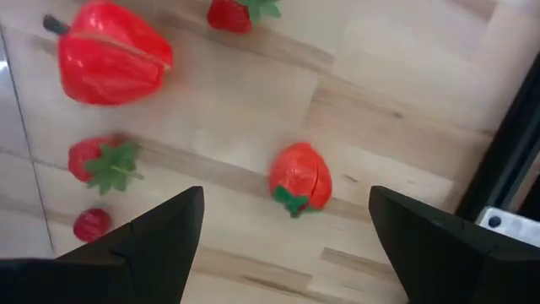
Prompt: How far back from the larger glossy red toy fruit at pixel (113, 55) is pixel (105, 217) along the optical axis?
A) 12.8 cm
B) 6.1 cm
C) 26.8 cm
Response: B) 6.1 cm

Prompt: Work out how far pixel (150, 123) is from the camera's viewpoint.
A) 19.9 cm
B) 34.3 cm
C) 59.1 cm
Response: A) 19.9 cm

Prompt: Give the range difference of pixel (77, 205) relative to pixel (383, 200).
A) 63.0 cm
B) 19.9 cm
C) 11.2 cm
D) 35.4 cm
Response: C) 11.2 cm

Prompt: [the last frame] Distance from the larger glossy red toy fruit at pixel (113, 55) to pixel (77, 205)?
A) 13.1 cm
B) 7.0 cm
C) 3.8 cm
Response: A) 13.1 cm

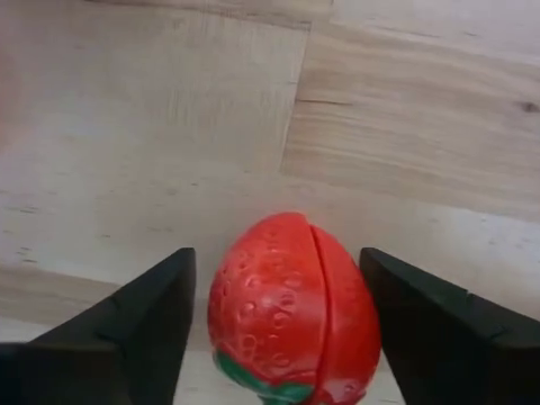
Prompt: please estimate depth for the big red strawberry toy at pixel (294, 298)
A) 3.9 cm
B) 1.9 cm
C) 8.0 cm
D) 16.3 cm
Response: C) 8.0 cm

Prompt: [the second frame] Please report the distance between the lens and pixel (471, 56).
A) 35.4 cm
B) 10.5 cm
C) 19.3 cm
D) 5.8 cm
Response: B) 10.5 cm

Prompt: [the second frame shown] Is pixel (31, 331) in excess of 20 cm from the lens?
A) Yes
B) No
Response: B) No

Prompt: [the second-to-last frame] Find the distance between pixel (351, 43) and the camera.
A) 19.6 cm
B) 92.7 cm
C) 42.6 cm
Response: A) 19.6 cm

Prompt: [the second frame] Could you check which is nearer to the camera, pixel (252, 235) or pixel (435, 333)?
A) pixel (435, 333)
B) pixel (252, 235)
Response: A) pixel (435, 333)

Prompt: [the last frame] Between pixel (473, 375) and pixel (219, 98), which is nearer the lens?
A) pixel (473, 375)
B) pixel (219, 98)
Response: A) pixel (473, 375)

